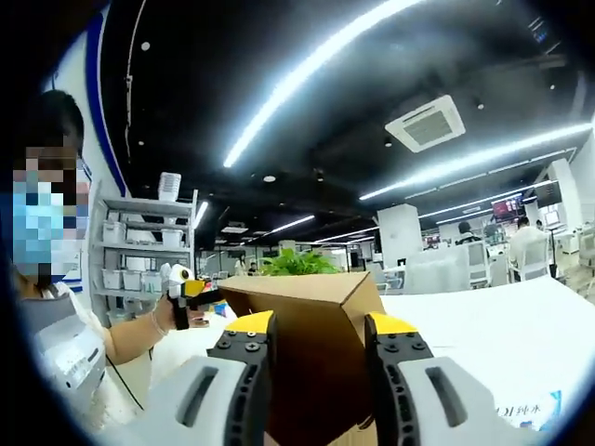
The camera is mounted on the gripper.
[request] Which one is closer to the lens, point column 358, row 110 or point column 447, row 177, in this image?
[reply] point column 358, row 110
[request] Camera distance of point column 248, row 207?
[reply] 4.72 metres
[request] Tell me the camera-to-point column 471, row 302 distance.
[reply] 0.54 metres
